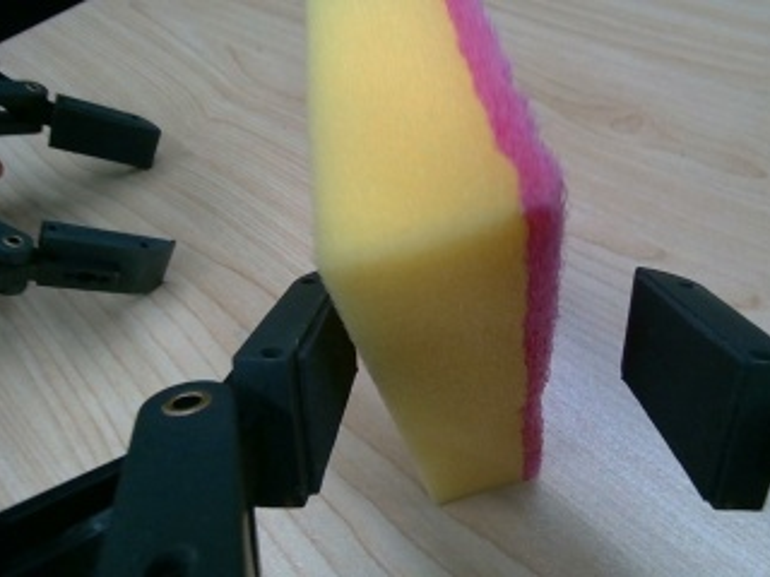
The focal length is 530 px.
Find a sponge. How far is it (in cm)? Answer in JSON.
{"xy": [434, 164], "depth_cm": 6.2}
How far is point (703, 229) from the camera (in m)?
0.188
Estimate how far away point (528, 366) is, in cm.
8.4
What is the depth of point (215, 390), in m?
0.069
